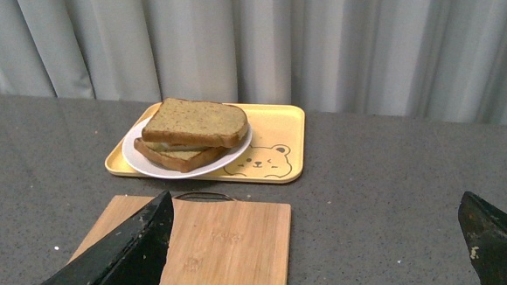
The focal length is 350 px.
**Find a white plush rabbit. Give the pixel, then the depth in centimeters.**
not in frame

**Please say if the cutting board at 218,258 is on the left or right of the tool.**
left

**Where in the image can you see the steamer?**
steamer not found

